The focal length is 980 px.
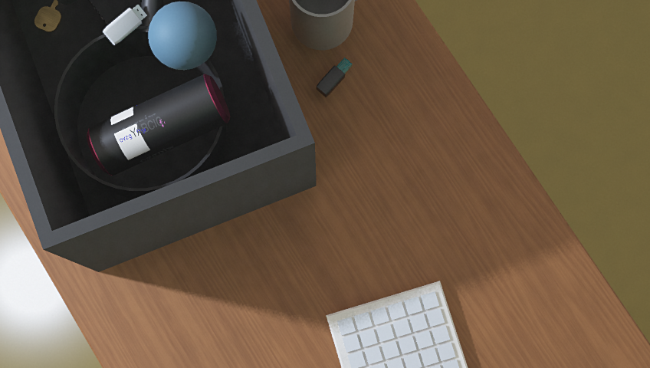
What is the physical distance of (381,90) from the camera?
1128mm

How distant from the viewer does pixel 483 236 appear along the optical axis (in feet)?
3.604

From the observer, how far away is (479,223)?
110.1 centimetres

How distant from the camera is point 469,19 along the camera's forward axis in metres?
1.980

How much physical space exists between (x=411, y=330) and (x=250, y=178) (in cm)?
27.0

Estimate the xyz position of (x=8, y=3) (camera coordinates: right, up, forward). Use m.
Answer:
(-0.358, 0.204, 1.113)

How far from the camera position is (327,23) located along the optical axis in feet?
3.441

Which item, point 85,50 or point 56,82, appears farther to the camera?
point 56,82

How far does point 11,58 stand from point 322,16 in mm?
322

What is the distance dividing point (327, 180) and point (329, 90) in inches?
4.03

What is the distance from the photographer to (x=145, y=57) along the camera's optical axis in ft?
3.572

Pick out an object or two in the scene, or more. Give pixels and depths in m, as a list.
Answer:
- plug (124, 24): 0.988 m
- ball (182, 35): 0.935 m

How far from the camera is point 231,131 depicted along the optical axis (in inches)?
43.94

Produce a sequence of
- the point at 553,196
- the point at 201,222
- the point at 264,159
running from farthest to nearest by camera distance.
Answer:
the point at 553,196 → the point at 201,222 → the point at 264,159

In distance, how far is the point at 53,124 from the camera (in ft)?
3.593

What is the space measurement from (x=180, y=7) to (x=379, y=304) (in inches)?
15.03

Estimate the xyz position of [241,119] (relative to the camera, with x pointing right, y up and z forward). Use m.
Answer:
(-0.095, 0.074, 1.119)

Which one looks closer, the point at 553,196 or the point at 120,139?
the point at 120,139
